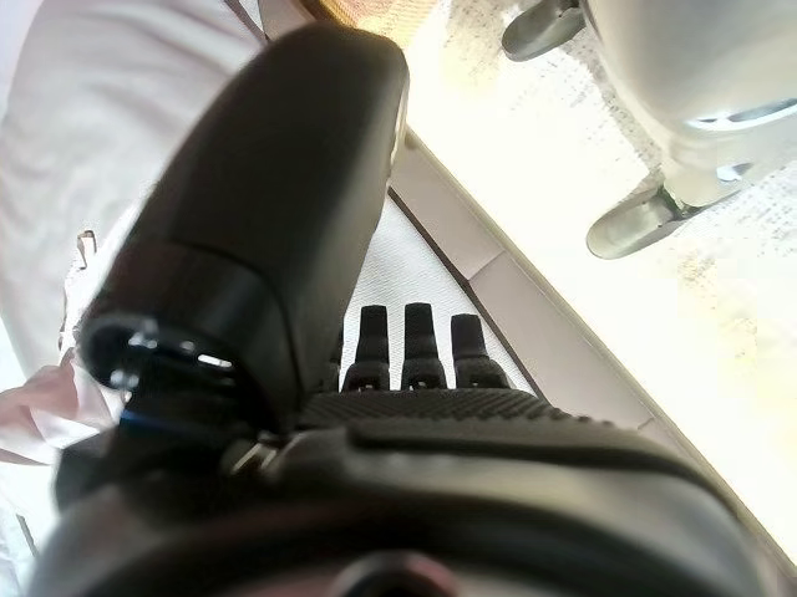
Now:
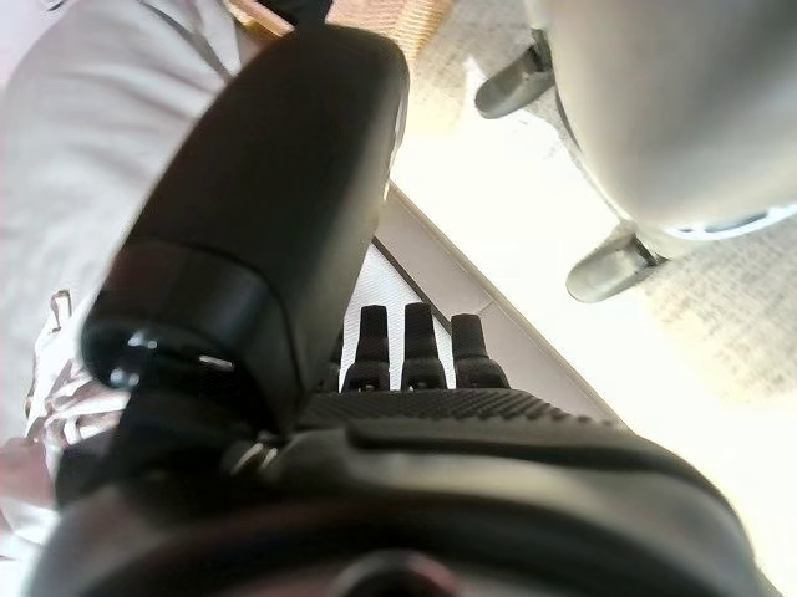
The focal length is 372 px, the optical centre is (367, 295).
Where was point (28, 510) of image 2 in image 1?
[58, 422]
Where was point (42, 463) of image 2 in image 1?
[73, 385]
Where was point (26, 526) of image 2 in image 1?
[59, 438]
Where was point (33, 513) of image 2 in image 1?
[63, 425]
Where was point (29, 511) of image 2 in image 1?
[59, 423]
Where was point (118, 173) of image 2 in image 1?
[136, 114]
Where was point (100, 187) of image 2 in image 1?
[119, 128]
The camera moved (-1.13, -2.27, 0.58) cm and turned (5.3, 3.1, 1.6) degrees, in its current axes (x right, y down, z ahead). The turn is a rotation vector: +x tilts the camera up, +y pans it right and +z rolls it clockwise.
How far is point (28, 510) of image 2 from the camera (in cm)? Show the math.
Same point in image 1: (58, 422)
Lens distortion: small
Corrected for the turn = (58, 422) rotated by (-5.3, -3.1, -1.6) degrees = (14, 479)
Shift in y = 479 - 510 = -31 px
Pixels from centre = 479 - 295 = 184 px
Depth = (focal length · move down - pixels from centre · move ahead) / shift = (372 · (-2.27) - 184 · 0.58) / (-31) = (-844.44 - 106.72) / (-31) = -951.16 / (-31) = 30.7 cm
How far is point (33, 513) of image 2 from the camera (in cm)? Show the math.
Same point in image 1: (63, 425)
Lens distortion: small
Corrected for the turn = (63, 425) rotated by (-5.3, -3.1, -1.6) degrees = (19, 482)
Shift in y = 482 - 513 = -31 px
Pixels from centre = 482 - 295 = 187 px
Depth = (focal length · move down - pixels from centre · move ahead) / shift = (372 · (-2.27) - 187 · 0.58) / (-31) = (-844.44 - 108.46) / (-31) = -952.9 / (-31) = 30.7 cm
